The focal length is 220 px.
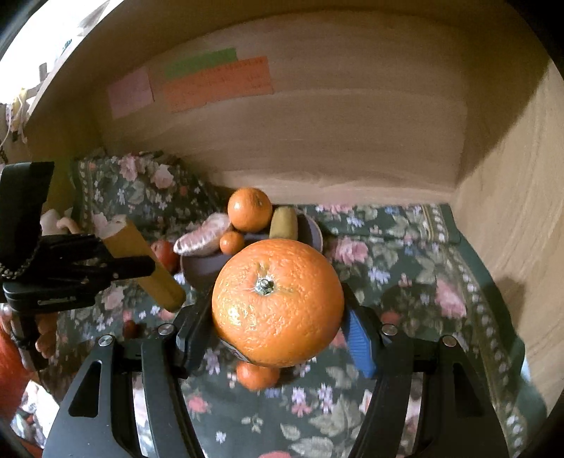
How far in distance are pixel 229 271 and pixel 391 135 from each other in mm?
309

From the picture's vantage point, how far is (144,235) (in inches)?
13.78

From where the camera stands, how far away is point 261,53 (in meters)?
0.237

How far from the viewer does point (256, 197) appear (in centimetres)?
30.1

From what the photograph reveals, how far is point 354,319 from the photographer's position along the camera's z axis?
0.084m

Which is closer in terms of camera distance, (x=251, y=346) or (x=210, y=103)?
(x=251, y=346)

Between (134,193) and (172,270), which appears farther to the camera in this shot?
(134,193)

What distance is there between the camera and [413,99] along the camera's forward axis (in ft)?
0.732

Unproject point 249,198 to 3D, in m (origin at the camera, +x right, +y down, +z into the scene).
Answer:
(-0.037, -0.049, 0.295)

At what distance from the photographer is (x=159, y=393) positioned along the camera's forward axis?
0.043 metres

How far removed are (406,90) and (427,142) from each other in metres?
0.088

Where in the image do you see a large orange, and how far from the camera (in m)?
(279, 303), 0.081 m

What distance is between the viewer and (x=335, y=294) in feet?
0.293

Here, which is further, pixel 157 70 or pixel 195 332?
pixel 157 70

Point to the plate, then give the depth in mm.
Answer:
[314,229], 295 mm

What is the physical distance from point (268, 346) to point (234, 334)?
0.015 meters

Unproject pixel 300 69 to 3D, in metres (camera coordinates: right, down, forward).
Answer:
(0.034, -0.234, 0.244)

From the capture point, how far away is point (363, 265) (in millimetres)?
257
